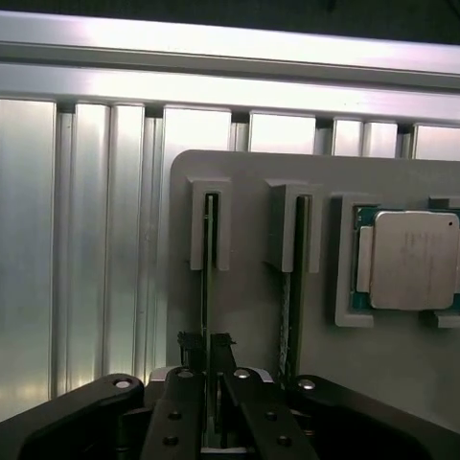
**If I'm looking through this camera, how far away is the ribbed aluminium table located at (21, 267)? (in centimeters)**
17.6 cm

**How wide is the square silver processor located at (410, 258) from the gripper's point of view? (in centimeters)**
3.8 cm

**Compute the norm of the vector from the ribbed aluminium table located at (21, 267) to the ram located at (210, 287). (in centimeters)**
9.1 cm

